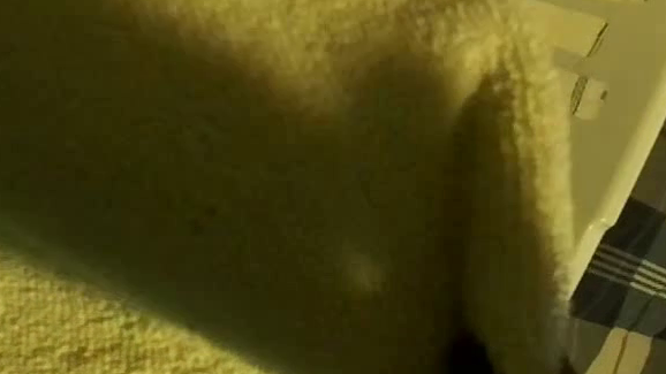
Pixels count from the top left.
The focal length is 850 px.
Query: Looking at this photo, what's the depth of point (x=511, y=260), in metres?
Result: Looks like 0.150 m.
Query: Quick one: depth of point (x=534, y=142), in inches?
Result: Estimated at 5.9 in.
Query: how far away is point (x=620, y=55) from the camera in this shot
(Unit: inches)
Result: Approximately 19.0 in.
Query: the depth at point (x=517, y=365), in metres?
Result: Somewhere near 0.144 m.
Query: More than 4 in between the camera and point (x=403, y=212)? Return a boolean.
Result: true
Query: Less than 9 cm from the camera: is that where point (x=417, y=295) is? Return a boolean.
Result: false
